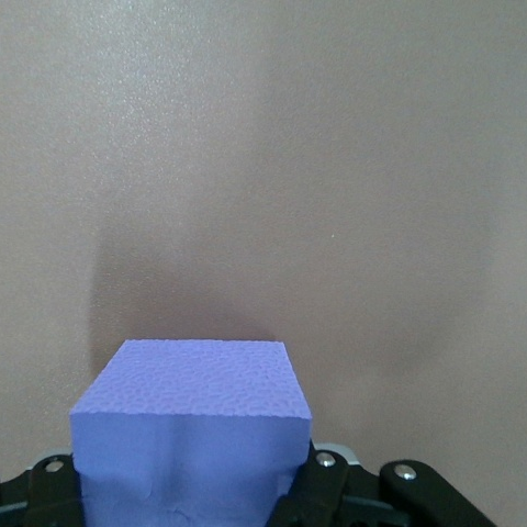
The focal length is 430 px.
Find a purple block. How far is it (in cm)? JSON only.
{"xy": [190, 430], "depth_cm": 10.4}
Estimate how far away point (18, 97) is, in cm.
15.3
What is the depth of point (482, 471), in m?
0.175
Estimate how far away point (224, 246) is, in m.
0.161
